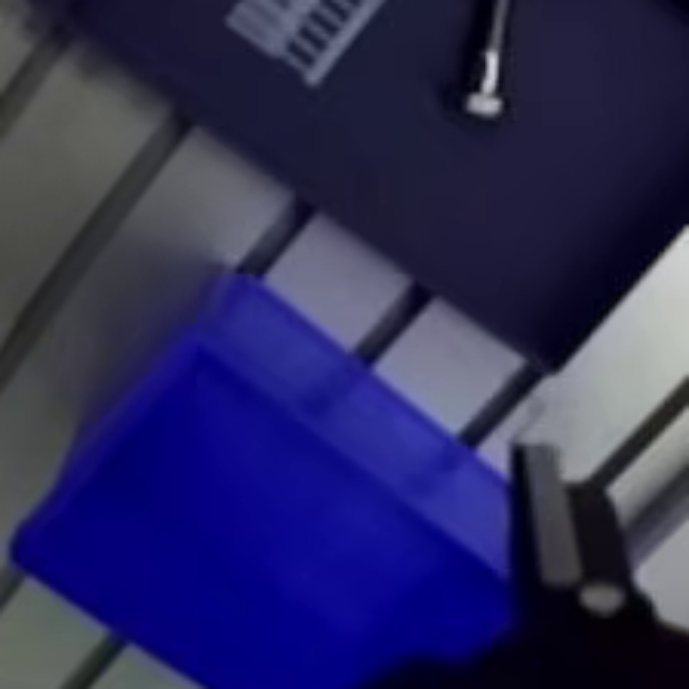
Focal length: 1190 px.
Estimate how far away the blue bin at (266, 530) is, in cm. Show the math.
True size ≈ 11.8 cm
Edge pixels: (182, 673), (398, 397)
Apparent size = √((398 - 182)² + (673 - 397)²) = 350 px
Depth = focal length × true size / apparent size = 1190 × 11.8 / 350 = 40.1 cm
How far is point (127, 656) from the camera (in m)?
0.46
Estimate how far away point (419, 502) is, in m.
0.35
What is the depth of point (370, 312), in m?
0.40
